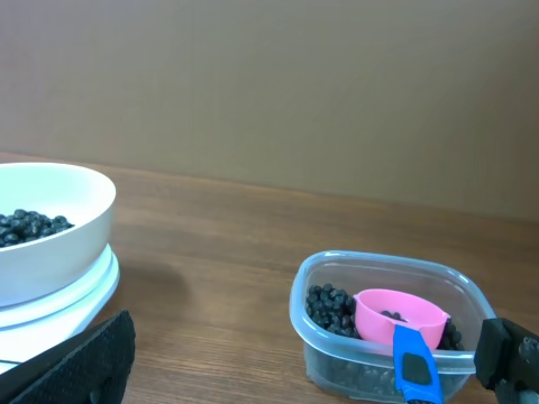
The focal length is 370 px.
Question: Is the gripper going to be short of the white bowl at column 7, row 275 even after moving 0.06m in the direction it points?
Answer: Yep.

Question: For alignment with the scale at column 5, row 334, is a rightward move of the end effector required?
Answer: Nope.

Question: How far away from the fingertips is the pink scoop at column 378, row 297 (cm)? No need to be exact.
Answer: Around 24cm.

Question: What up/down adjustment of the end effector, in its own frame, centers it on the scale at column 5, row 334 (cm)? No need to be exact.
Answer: Down 13cm.

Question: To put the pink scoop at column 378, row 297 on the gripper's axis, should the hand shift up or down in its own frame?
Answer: Down.

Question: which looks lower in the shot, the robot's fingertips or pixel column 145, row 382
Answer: Pixel column 145, row 382.

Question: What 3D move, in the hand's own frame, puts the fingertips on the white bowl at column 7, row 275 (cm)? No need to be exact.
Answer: Left 21cm, down 8cm, forward 13cm.

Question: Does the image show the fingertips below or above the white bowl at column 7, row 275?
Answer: Below.

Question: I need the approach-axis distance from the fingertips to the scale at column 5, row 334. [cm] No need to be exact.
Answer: Around 13cm.

